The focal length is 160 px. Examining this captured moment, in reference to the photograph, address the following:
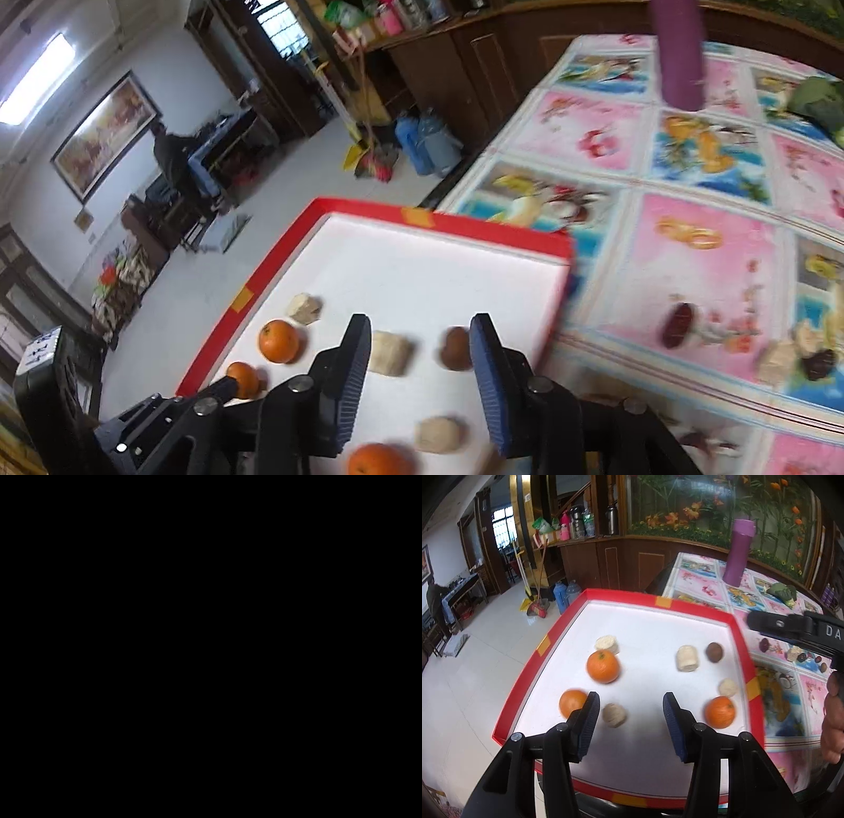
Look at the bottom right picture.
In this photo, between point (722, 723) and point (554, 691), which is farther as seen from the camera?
point (554, 691)

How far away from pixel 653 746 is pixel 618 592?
0.229 metres

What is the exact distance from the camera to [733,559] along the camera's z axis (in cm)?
34.5

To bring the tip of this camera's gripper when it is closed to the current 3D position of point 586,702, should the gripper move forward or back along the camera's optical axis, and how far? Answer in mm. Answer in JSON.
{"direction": "back", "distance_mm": 26}

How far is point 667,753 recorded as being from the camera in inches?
5.01

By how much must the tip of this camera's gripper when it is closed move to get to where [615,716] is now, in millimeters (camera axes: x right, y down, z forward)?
(-14, 21, 7)

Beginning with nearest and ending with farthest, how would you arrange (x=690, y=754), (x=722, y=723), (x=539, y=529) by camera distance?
1. (x=690, y=754)
2. (x=722, y=723)
3. (x=539, y=529)

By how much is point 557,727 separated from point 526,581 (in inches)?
91.78

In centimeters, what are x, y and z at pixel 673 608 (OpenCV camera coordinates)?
(7.0, -7.4, 25.5)

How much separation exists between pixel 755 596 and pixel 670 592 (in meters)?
0.309

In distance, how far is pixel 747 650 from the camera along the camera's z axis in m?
0.183

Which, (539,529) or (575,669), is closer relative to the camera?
(575,669)

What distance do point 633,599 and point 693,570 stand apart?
32.1 centimetres

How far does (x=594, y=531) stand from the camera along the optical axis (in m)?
1.167

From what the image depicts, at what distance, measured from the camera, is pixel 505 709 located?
12.0cm

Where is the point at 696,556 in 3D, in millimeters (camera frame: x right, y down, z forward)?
(260, -385, 531)

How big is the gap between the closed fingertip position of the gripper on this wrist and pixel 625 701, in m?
0.034

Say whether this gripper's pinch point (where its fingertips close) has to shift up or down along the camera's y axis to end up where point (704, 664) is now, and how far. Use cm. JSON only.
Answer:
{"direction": "up", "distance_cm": 2.1}

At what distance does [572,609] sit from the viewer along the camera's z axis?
9.17 inches

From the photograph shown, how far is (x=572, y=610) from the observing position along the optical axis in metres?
0.233

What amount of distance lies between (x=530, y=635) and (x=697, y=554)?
5.687ft

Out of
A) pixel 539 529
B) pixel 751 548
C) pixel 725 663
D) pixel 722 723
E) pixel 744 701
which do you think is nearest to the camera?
pixel 722 723

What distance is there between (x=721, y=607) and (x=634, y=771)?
343 millimetres

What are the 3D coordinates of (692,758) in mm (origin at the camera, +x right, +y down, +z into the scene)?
(29, 50, 61)

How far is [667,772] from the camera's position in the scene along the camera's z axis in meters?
0.115

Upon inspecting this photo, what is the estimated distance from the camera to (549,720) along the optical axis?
0.468ft

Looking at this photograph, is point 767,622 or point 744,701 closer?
point 767,622
